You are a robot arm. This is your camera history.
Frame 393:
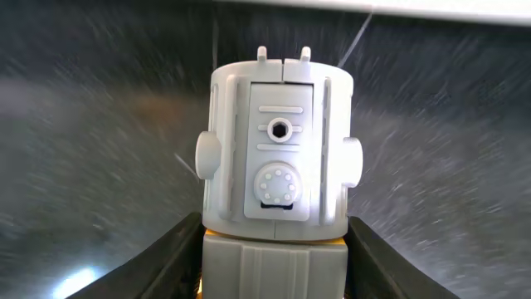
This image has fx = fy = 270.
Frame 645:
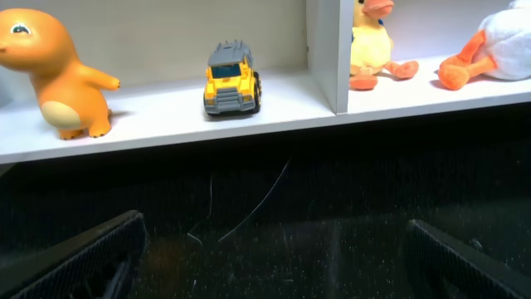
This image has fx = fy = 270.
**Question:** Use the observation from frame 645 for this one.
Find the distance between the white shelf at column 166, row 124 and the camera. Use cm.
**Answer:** Approx. 32.0 cm

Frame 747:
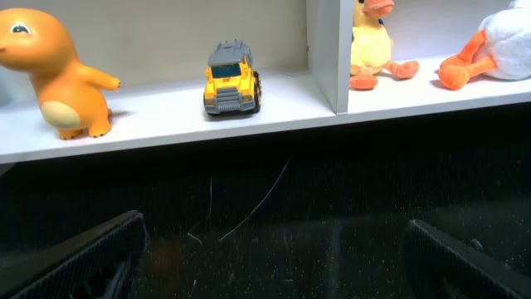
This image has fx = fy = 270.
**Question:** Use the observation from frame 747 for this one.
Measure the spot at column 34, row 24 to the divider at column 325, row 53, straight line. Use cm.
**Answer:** Approx. 30.1 cm

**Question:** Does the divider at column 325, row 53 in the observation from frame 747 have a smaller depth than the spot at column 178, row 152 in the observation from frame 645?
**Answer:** Yep

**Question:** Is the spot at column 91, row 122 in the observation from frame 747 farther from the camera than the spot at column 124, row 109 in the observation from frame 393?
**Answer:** Yep

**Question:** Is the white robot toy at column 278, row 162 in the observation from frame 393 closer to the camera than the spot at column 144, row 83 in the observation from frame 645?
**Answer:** Yep

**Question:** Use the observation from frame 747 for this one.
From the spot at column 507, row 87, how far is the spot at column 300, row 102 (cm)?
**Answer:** Approx. 22.4 cm

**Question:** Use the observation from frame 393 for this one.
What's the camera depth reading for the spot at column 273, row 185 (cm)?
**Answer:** Approx. 7.3 cm

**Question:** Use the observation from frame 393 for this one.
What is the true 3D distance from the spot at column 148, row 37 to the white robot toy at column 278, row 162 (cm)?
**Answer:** Approx. 19.3 cm

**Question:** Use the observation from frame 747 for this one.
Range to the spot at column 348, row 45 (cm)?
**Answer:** Approx. 26.0 cm

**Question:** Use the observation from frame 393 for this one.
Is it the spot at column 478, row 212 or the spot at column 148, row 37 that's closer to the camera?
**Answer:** The spot at column 478, row 212

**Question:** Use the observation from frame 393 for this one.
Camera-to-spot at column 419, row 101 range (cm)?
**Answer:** Approx. 19.9 cm

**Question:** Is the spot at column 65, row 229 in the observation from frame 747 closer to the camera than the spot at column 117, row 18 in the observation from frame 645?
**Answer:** Yep

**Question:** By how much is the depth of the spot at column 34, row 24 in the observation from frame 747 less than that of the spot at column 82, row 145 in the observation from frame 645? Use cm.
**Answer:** 4.5 cm

